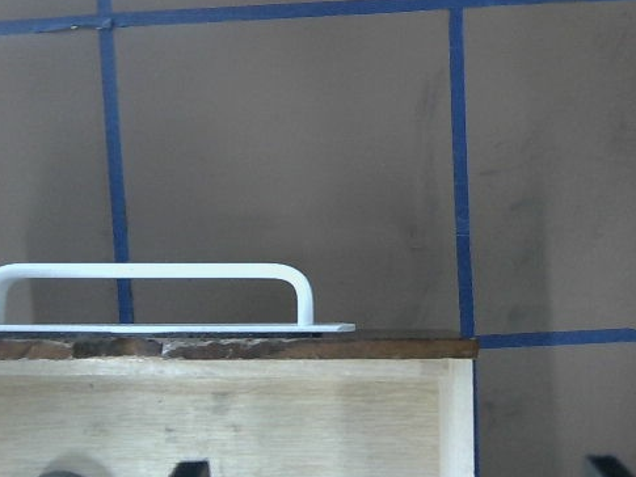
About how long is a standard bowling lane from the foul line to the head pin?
It is about 18.3 metres (60 feet) long.
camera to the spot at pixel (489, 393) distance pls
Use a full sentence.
In this image, the depth of the spot at pixel (489, 393) is roughly 432 mm.
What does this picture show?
It shows a pale wooden object with a dark edge and a white handle beside it, against a grey-brown surface marked with lines of blue tape.
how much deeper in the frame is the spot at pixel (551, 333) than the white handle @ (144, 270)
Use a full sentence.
Relative to the camera, the spot at pixel (551, 333) is deeper than the white handle @ (144, 270) by 122 mm.
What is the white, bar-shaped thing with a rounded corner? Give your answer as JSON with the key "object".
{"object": "handle"}
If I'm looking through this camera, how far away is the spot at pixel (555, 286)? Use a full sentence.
The z-distance from the camera to the spot at pixel (555, 286) is 424 mm.
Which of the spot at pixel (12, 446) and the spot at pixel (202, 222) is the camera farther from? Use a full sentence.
Between the spot at pixel (12, 446) and the spot at pixel (202, 222), the object deeper in the scene is the spot at pixel (202, 222).
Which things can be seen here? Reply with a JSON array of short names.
["white handle", "wooden object with a dark brown edge", "blue tape lines", "grey-brown surface", "dark blurry shapes at the bottom edge"]
